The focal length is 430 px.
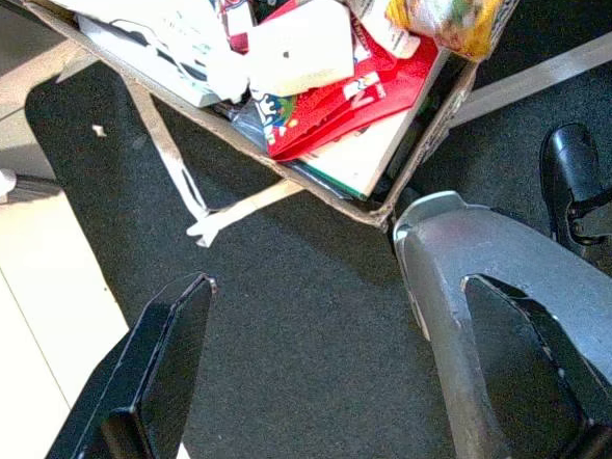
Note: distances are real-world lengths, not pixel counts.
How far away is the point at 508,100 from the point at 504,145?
5.9cm

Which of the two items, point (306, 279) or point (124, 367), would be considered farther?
point (306, 279)

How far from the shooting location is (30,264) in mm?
720

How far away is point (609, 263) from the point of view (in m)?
0.561

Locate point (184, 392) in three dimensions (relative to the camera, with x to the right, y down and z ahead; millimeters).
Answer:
(-25, 33, 86)

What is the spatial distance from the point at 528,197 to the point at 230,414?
0.558 meters

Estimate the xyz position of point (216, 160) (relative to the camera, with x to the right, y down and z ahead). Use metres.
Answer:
(-0.132, -0.102, 0.626)

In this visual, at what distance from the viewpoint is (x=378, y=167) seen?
16.95 inches

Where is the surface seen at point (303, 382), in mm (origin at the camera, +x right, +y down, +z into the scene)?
(-4, 237, 647)

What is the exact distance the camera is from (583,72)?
53.8cm

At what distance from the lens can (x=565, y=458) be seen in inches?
2.66

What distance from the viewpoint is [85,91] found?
65.0 centimetres

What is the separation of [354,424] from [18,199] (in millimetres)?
635

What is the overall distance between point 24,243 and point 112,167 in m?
0.222

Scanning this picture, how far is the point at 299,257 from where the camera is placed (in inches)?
24.56

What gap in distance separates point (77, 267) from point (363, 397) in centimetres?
51.1

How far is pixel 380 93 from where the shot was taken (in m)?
0.422

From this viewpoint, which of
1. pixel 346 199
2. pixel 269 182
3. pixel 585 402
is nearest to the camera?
pixel 585 402

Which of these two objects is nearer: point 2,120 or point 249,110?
point 249,110

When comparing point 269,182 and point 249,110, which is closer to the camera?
point 249,110

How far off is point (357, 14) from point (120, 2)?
0.283m

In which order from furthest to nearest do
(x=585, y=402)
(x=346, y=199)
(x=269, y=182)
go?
1. (x=269, y=182)
2. (x=346, y=199)
3. (x=585, y=402)

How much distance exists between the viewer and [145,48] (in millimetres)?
515
